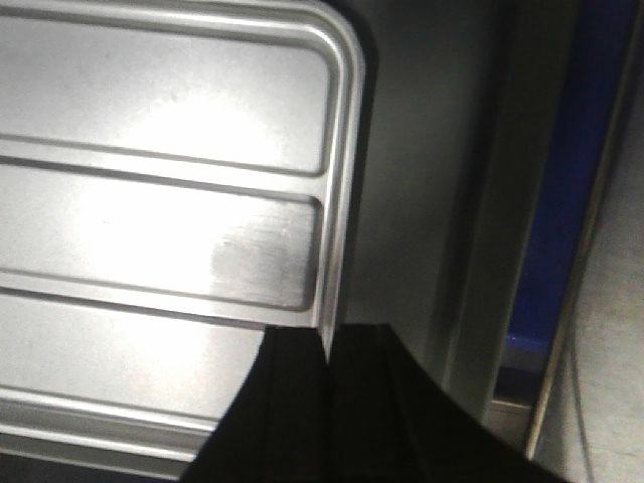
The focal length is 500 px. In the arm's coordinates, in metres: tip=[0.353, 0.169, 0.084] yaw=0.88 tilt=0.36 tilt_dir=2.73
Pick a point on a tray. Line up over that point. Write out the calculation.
Tray: at (152, 231)
Spot straight below the gripper: (321, 349)
Offset right in the image: about -0.058 m
Offset up in the image: about 0.025 m
Image right, in the arm's axes = (cos(yaw), sin(yaw)) = (cos(0.88), sin(0.88)) = (0.637, 0.771)
Image up, in the arm's axes = (-sin(yaw), cos(yaw)) = (-0.771, 0.637)
Move = offset right * image right + offset up * image up = -0.058 * (0.637, 0.771) + 0.025 * (-0.771, 0.637) = (-0.056, -0.029) m
New position = tip + move = (0.353, 0.169) + (-0.056, -0.029) = (0.297, 0.140) m
Length of the move = sqrt((-0.056)^2 + (-0.029)^2) = 0.063 m
Lined up before moving (within 0.02 m)? 0.063 >= 0.02, so no
